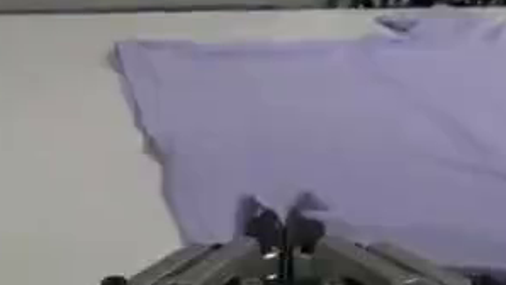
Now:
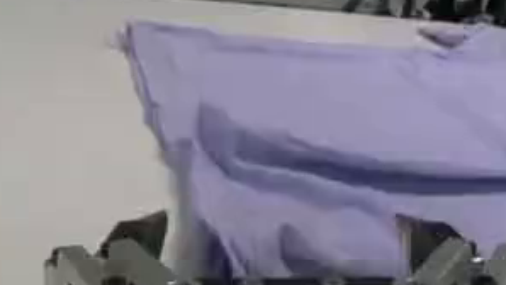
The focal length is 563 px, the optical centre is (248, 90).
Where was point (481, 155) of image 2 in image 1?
[417, 127]
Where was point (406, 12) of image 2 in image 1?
[384, 0]
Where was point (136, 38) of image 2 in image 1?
[124, 56]
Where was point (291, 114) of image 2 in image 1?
[256, 108]
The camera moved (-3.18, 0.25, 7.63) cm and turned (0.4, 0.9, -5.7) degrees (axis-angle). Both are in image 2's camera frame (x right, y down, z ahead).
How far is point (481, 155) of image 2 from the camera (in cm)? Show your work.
In image 1: (417, 127)
Lens distortion: small
With the camera's turn undone = (417, 127) rotated by (-0.4, -0.9, 5.7) degrees = (403, 147)
Disparity in x = 403 - 481 = -78 px
Pixels from centre = 403 - 248 = 155 px
Depth = (focal length × move right - pixels from centre × move ahead) / disparity = (563 × (-3.18) - 155 × 7.63) / (-78) = (-1790.34 - 1182.65) / (-78) = -2972.99 / (-78) = 38.1 cm
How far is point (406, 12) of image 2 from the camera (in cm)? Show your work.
In image 1: (384, 0)
Lens distortion: small
With the camera's turn undone = (384, 0) rotated by (-0.4, -0.9, 5.7) degrees = (383, 18)
Disparity in x = 383 - 406 = -23 px
Pixels from centre = 383 - 248 = 135 px
Depth = (focal length × move right - pixels from centre × move ahead) / disparity = (563 × (-3.18) - 135 × 7.63) / (-23) = (-1790.34 - 1030.05) / (-23) = -2820.39 / (-23) = 122.6 cm
